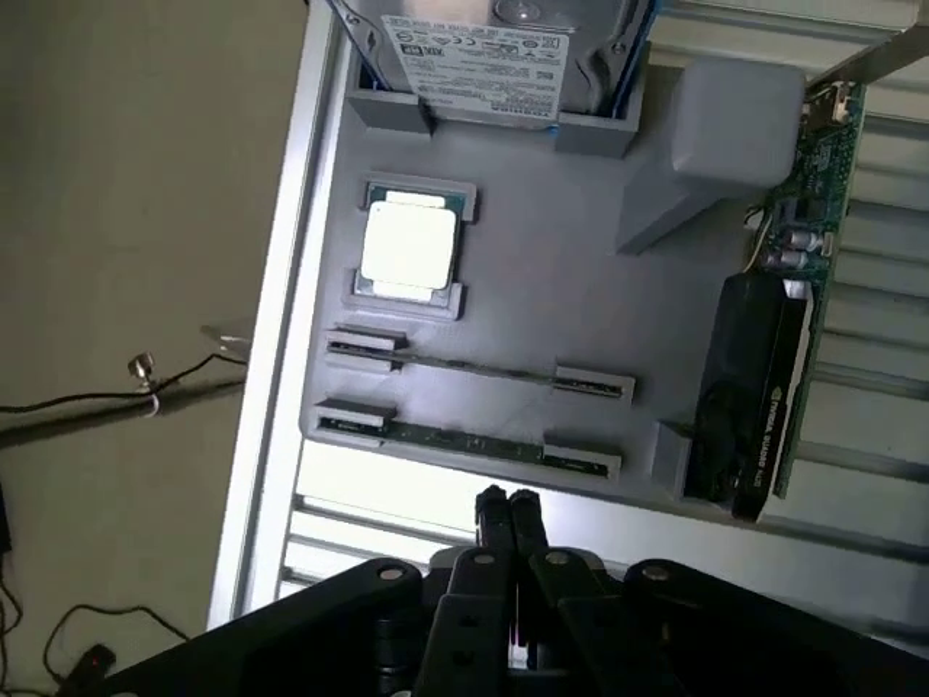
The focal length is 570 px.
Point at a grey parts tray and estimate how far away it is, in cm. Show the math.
Position in the image: (553, 301)
Edges: (486, 473), (553, 135)
Size in the image = sqrt((553 - 486)^2 + (473 - 135)^2) = 345 px
Actual size: about 16.8 cm
Distance = focal length * actual size / size in the image = 570 * 16.8 / 345 = 27.8 cm
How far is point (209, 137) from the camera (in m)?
1.186
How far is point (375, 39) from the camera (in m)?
0.203
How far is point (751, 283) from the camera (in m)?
0.219
